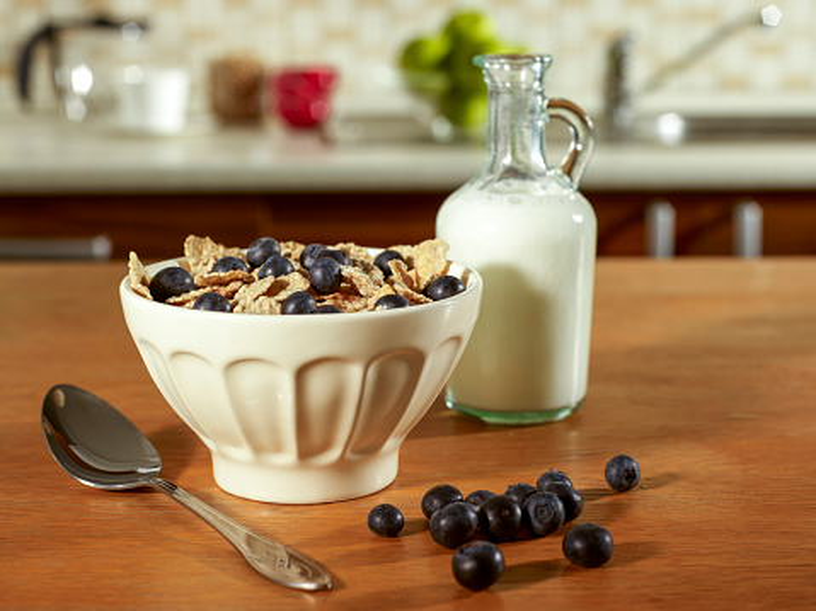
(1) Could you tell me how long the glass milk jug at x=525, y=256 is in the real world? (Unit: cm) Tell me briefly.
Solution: My estimate is 16.2 cm.
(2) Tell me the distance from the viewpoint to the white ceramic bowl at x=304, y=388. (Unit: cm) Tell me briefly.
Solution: About 60.3 cm.
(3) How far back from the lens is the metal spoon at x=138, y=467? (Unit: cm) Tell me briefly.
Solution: I'd estimate 64.8 cm.
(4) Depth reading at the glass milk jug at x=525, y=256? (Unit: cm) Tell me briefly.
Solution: It's 70.4 cm away.
